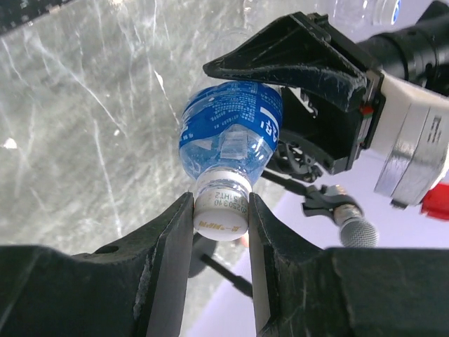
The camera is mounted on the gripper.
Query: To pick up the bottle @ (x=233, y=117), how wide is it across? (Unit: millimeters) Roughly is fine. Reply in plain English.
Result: Best guess: 56 millimetres.
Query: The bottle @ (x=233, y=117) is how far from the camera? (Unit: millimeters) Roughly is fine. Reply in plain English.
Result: Somewhere near 177 millimetres.
